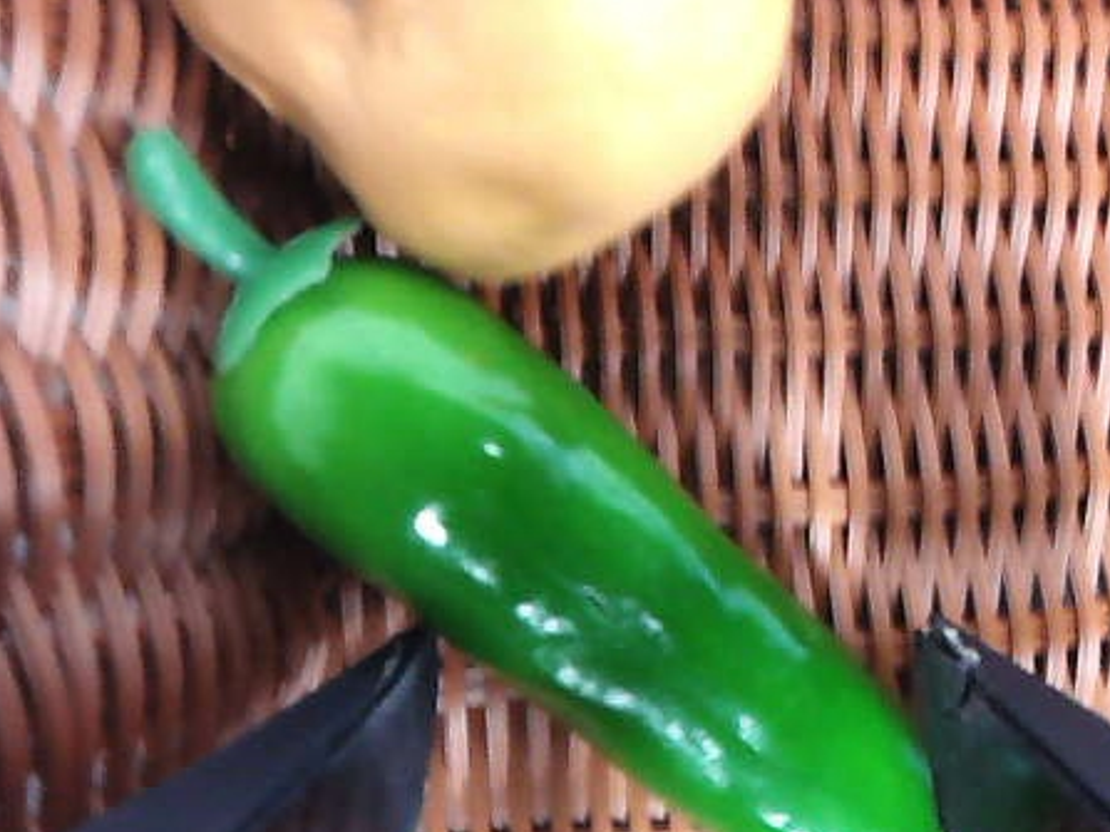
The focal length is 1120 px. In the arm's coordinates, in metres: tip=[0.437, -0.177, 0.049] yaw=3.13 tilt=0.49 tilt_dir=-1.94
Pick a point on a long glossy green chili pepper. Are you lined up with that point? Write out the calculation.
Long glossy green chili pepper: at (579, 592)
Going straight down, the gripper lands at: (680, 659)
Offset right in the image: about -0.013 m
Offset up in the image: about 0.008 m
Image right, in the arm's axes = (cos(yaw), sin(yaw)) = (cos(3.13), sin(3.13)) = (-1.000, 0.012)
Image up, in the arm's axes = (-sin(yaw), cos(yaw)) = (-0.012, -1.000)
Move = offset right * image right + offset up * image up = -0.013 * (-1.000, 0.012) + 0.008 * (-0.012, -1.000) = (0.013, -0.008) m
New position = tip + move = (0.437, -0.177) + (0.013, -0.008) = (0.450, -0.185) m
Length of the move = sqrt(0.013^2 + (-0.008)^2) = 0.015 m
Lined up (within 0.02 m)? 0.015 < 0.02, so yes
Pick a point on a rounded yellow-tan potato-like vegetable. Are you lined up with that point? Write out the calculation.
Rounded yellow-tan potato-like vegetable: at (463, 21)
Going straight down, the gripper lands at: (680, 659)
Offset right in the image: about -0.025 m
Offset up in the image: about 0.059 m
Image right, in the arm's axes = (cos(yaw), sin(yaw)) = (cos(3.13), sin(3.13)) = (-1.000, 0.012)
Image up, in the arm's axes = (-sin(yaw), cos(yaw)) = (-0.012, -1.000)
Move = offset right * image right + offset up * image up = -0.025 * (-1.000, 0.012) + 0.059 * (-0.012, -1.000) = (0.024, -0.059) m
New position = tip + move = (0.437, -0.177) + (0.024, -0.059) = (0.461, -0.236) m
Length of the move = sqrt(0.024^2 + (-0.059)^2) = 0.064 m
Lined up (within 0.02 m)? 0.064 >= 0.02, so no
